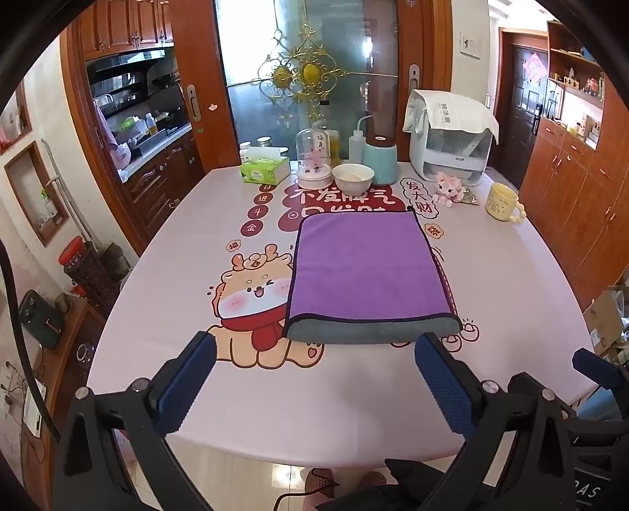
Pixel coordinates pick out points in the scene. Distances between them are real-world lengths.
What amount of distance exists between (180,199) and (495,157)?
3.860 m

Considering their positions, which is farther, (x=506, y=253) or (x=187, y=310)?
(x=506, y=253)

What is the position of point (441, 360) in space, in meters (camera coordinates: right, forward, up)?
(0.053, 0.085, -0.039)

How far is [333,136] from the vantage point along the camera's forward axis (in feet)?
2.379

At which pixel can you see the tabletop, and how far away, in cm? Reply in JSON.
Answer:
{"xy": [275, 413], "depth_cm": 29.4}

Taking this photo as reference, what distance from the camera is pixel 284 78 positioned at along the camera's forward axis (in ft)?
2.142

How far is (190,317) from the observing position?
1.345 feet

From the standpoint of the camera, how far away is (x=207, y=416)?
287mm

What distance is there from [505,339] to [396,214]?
387mm

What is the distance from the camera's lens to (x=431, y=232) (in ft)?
1.733

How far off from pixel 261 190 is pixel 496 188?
720 millimetres

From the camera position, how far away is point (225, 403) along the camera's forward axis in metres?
0.302

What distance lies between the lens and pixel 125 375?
0.321 m

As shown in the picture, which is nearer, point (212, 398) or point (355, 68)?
point (212, 398)

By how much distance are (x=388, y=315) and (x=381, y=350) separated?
2.45 inches

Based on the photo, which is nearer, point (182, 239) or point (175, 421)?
point (175, 421)

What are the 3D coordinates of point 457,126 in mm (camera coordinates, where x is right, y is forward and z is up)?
(414, 516, 400)

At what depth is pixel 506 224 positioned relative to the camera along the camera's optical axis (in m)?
0.541
